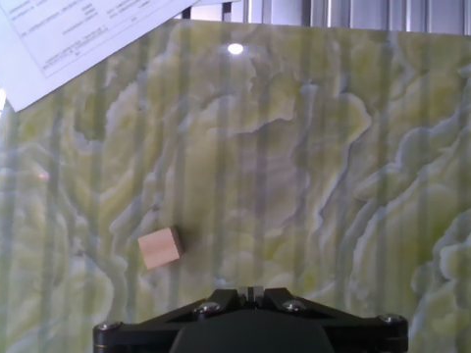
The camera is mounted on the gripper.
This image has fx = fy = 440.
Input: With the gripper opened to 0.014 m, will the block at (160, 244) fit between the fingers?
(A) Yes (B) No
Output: B
